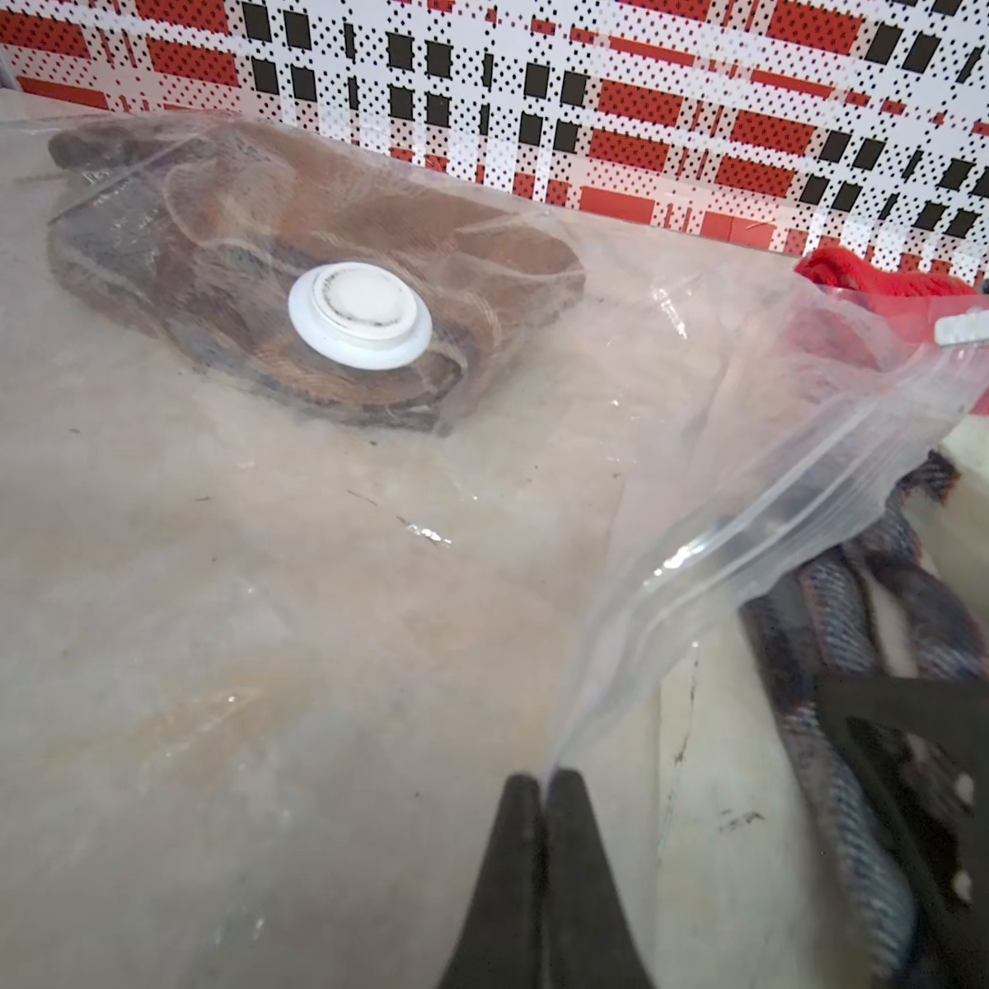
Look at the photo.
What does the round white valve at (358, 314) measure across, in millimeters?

61

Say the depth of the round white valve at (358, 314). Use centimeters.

24.2

